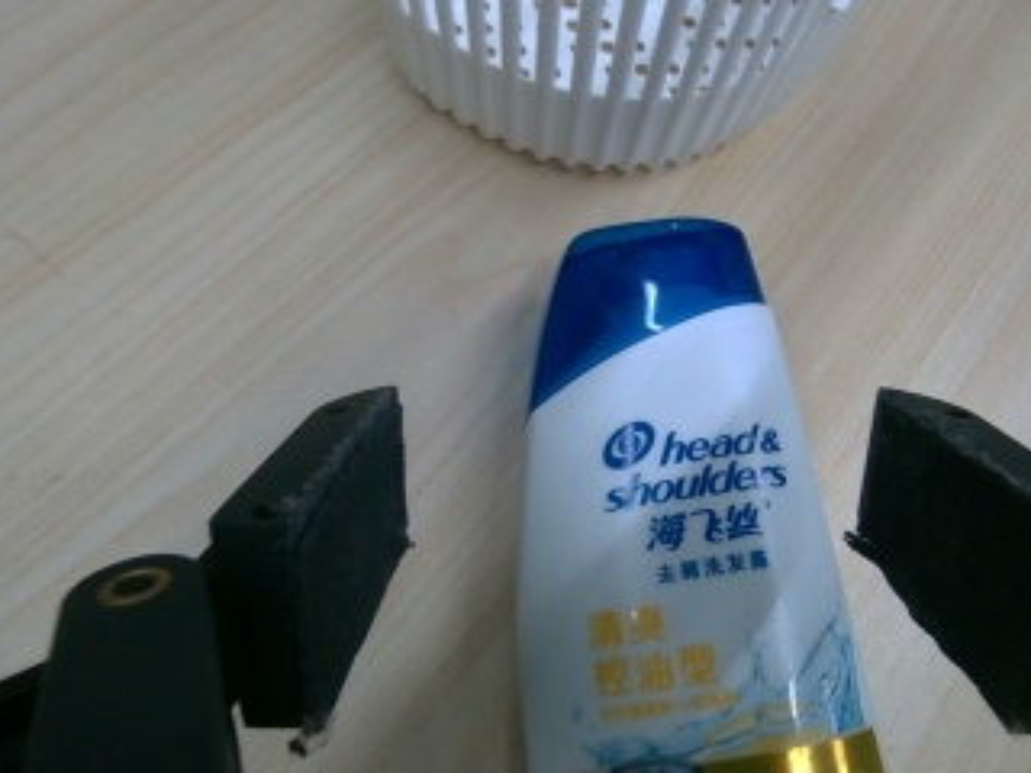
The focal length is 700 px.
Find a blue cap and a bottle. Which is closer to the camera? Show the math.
Blue cap: at (655, 272), depth ≈ 13.8 cm
Bottle: at (691, 658), depth ≈ 11.1 cm
Compare the depths: 11.1 < 13.8
Answer: bottle
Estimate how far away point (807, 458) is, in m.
0.13
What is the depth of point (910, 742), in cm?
14.5
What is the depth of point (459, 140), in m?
0.18
